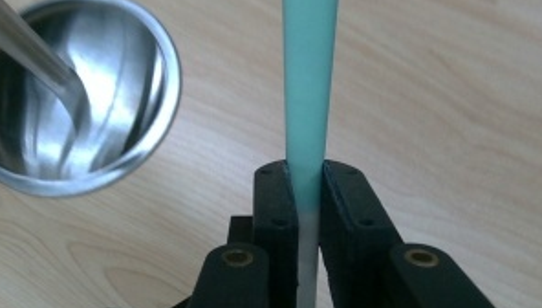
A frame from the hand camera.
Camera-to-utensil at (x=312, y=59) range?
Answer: Around 8.0 centimeters.
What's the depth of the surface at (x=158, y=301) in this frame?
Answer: About 22.5 centimeters from the camera.
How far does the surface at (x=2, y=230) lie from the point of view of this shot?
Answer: Looks like 24.0 centimeters.
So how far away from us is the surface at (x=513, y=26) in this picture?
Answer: Around 27.2 centimeters.
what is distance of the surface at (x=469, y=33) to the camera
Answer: Looks like 27.1 centimeters.
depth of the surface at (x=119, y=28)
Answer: The depth is 27.5 centimeters.
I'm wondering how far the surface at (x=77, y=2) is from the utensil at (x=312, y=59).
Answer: ~26.1 centimeters
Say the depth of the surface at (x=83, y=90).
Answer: Approximately 26.2 centimeters.
